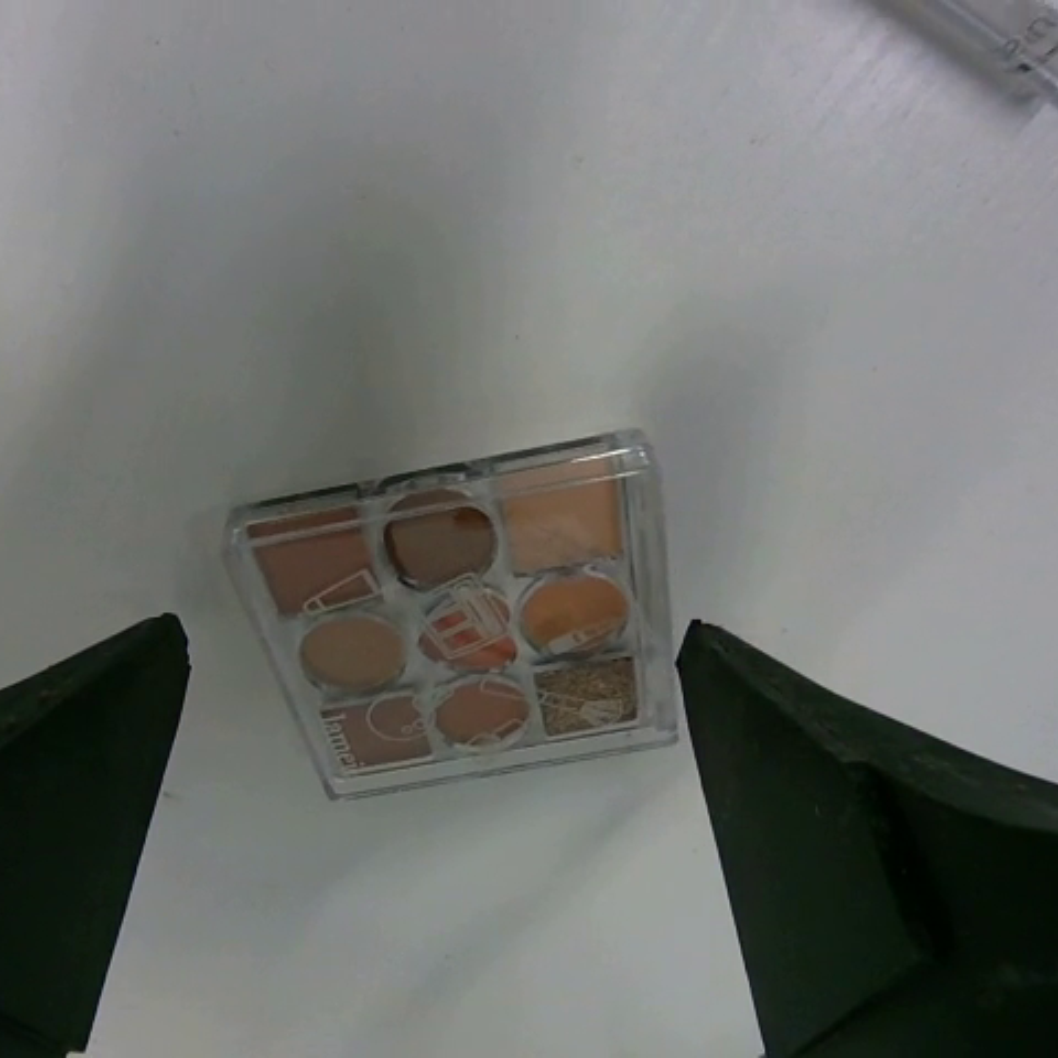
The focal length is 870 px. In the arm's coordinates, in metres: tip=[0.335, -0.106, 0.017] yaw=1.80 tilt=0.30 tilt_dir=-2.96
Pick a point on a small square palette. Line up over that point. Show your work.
Small square palette: pixel (452, 611)
Spot straight below the gripper: (432, 617)
Error right in the picture ≈ 0.003 m
Error up in the picture ≈ 0.001 m
Picture right, in the arm's axes = (cos(yaw), sin(yaw)) = (cos(1.80), sin(1.80)) = (-0.227, 0.974)
Picture up, in the arm's axes = (-sin(yaw), cos(yaw)) = (-0.974, -0.227)
Move = error right × picture right + error up × picture up = 0.003 × (-0.227, 0.974) + 0.001 × (-0.974, -0.227) = (-0.002, 0.003) m
Goal = tip + move = (0.335, -0.106) + (-0.002, 0.003) = (0.333, -0.103) m
Distance to move = √((-0.002)² + 0.003²) = 0.004 m
Lined up before the move (within 0.02 m)? 0.004 < 0.02, so yes
